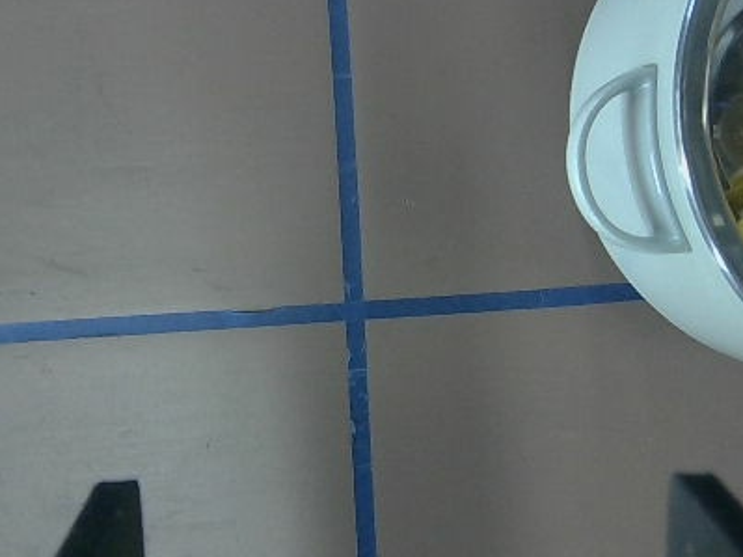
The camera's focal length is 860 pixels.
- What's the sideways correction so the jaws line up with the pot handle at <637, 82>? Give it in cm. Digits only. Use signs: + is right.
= 10.5
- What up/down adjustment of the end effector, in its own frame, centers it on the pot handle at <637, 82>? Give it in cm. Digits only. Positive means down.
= -7.9
